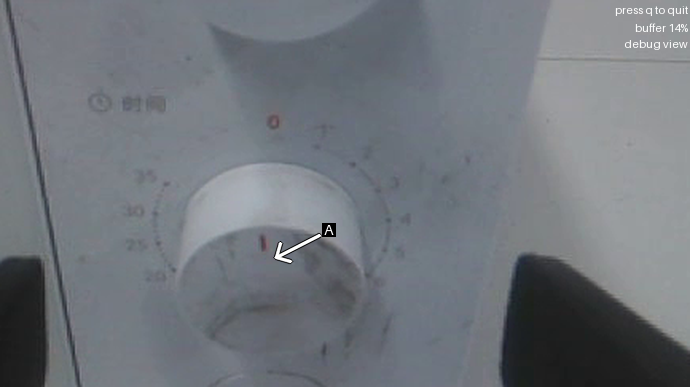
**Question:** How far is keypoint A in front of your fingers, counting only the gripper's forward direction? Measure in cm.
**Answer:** roughly 2.6 centimeters

